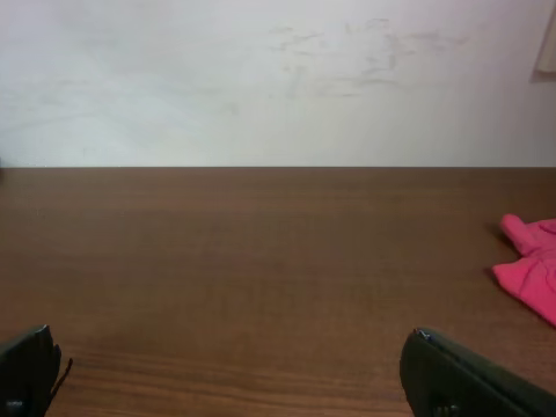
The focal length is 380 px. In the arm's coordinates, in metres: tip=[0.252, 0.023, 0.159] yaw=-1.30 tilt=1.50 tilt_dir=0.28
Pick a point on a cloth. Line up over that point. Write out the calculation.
Cloth: pixel (554, 278)
Where the gripper would land: below the image
Offset right in the image ≈ 0.280 m
Offset up in the image ≈ 0.196 m
Image right, in the arm's axes = (cos(yaw), sin(yaw)) = (cos(-1.30), sin(-1.30)) = (0.267, -0.964)
Image up, in the arm's axes = (-sin(yaw), cos(yaw)) = (0.964, 0.267)
Move = offset right × image right + offset up × image up = 0.280 × (0.267, -0.964) + 0.196 × (0.964, 0.267) = (0.264, -0.218) m
New position = tip + move = (0.252, 0.023) + (0.264, -0.218) = (0.516, -0.195) m
Distance to move = √(0.264² + (-0.218)²) = 0.342 m
Lined up already (within 0.02 m)? 0.342 ≥ 0.02, so no
